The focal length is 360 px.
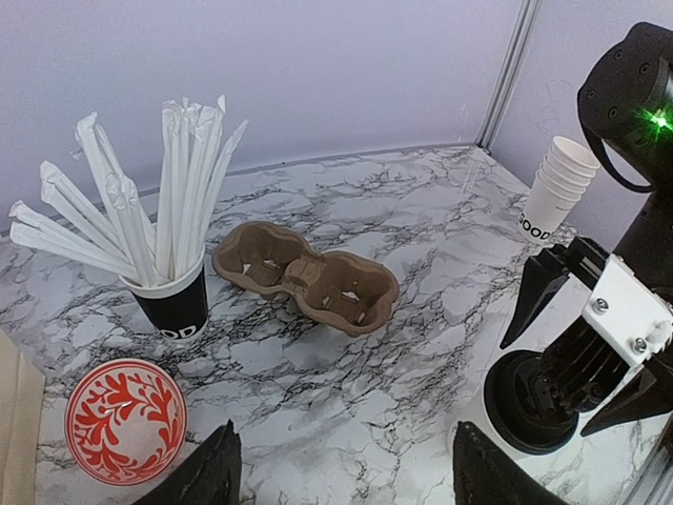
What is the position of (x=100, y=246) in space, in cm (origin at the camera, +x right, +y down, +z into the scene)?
(-20.0, -1.1, 24.6)

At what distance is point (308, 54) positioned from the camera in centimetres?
52.4

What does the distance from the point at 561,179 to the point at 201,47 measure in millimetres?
580

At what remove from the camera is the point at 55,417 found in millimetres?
259

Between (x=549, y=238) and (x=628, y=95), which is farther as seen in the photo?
(x=549, y=238)

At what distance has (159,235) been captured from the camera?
1.011 feet

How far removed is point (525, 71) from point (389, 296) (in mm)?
701

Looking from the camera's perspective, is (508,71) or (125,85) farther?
(508,71)

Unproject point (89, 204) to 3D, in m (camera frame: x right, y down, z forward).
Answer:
(-0.213, -0.046, 0.244)

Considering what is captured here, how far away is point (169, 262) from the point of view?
0.310 meters

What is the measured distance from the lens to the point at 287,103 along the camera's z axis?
22.54 inches

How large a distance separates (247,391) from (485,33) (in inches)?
31.79

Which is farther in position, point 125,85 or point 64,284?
point 125,85

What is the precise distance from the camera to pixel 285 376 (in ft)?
1.136

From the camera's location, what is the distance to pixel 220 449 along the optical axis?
7.8 centimetres

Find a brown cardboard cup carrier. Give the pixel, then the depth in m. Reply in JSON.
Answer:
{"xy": [310, 276], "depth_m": 0.390}

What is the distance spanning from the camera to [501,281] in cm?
48.5

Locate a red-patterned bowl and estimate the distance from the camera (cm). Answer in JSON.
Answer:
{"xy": [124, 420], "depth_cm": 26.7}

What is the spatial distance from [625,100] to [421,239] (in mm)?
414
